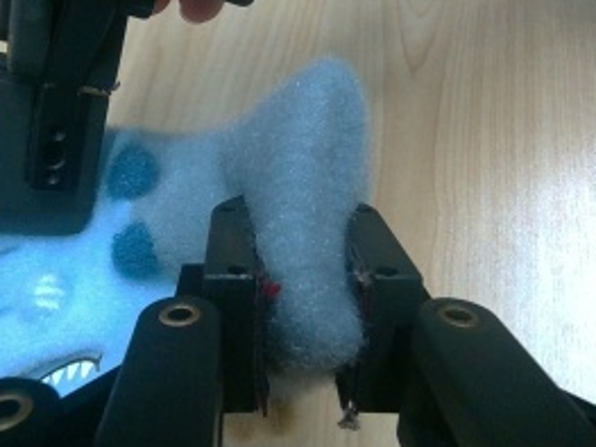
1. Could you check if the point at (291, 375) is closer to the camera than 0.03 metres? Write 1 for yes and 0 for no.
0
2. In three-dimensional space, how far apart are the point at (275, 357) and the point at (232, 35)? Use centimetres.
20.2 centimetres
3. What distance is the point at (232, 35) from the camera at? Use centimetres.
24.6 centimetres
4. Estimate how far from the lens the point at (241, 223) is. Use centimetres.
9.0 centimetres
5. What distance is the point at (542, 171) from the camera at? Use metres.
0.187 metres
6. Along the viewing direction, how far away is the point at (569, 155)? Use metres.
0.188 metres
